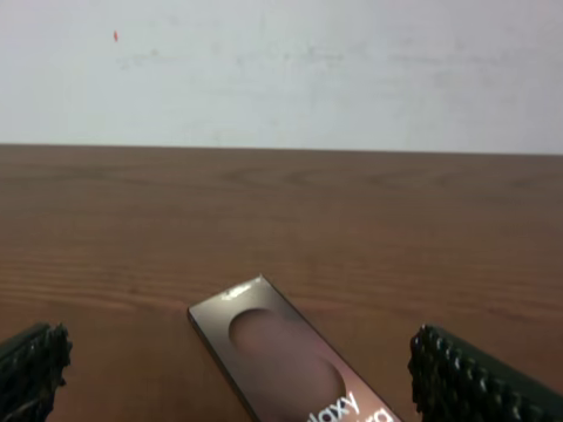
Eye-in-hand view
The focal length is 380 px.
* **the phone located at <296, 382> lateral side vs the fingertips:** right
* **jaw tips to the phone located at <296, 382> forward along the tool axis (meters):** 0.109
